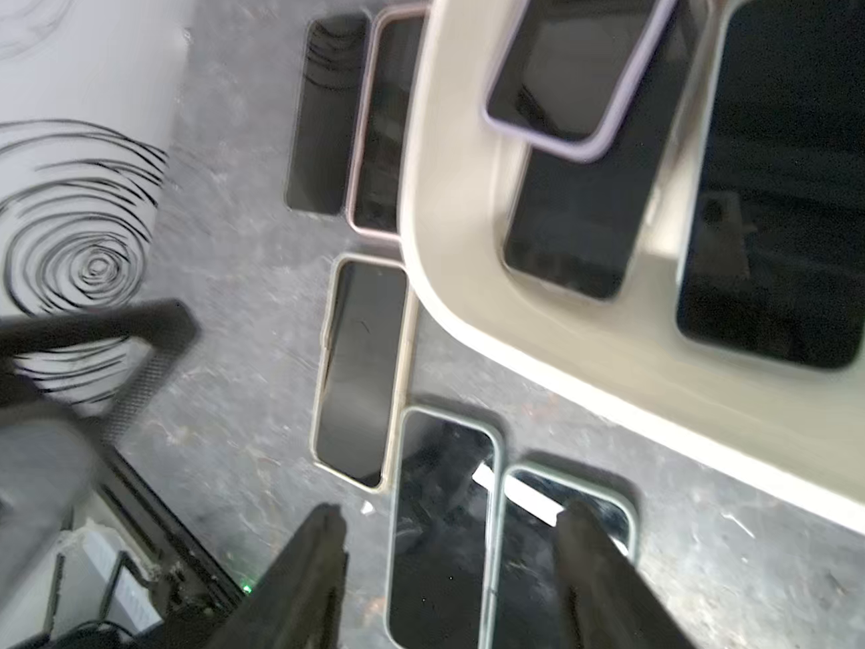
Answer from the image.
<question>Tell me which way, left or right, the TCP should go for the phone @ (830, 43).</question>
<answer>Going by the photo, right.</answer>
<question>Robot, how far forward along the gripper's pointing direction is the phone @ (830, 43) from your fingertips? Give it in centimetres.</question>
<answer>The phone @ (830, 43) is 15.6 cm ahead.</answer>
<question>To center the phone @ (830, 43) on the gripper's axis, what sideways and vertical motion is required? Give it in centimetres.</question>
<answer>Move 16.6 cm right and 8.3 cm up.</answer>
